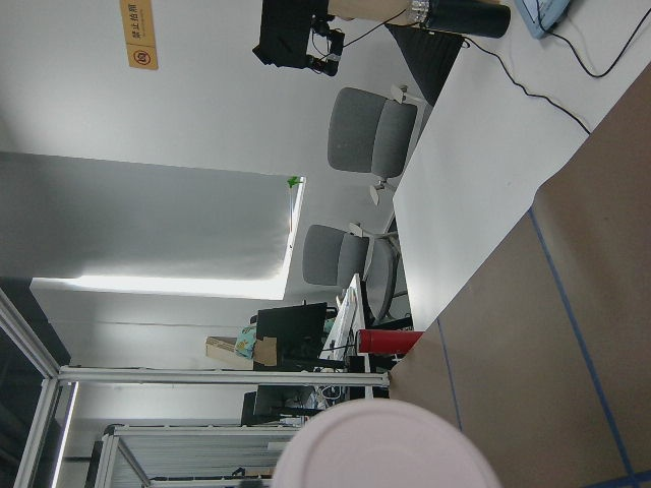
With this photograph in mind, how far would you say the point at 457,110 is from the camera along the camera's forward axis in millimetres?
1284

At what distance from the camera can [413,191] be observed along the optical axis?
5.146 feet

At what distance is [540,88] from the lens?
92.1cm

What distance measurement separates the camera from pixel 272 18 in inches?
43.58

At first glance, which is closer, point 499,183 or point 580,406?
point 580,406

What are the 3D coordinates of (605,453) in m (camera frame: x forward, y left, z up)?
(0.576, -0.344, -0.261)

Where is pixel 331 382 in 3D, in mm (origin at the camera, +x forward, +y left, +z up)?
(1334, -12, -398)

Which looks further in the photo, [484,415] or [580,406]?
[484,415]

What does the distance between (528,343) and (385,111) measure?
1860 mm

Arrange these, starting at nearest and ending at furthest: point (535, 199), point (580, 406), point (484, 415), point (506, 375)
point (580, 406) < point (535, 199) < point (506, 375) < point (484, 415)

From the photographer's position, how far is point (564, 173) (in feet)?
2.227

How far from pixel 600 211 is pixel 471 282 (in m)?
0.355

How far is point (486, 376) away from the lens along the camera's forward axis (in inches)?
33.86

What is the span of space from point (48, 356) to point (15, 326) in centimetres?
16.1

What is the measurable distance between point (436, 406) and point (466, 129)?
692mm

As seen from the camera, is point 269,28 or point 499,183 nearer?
point 499,183

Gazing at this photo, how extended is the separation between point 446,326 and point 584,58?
58.3 cm

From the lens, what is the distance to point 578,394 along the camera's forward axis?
62.9 centimetres

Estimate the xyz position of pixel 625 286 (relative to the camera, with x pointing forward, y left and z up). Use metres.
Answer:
(0.563, -0.358, -0.053)

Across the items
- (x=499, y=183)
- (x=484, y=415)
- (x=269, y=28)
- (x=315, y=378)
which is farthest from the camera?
(x=315, y=378)

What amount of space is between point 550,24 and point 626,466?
73.4 centimetres

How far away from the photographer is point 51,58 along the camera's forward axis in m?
2.591

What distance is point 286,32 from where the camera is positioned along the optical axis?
1.135 m
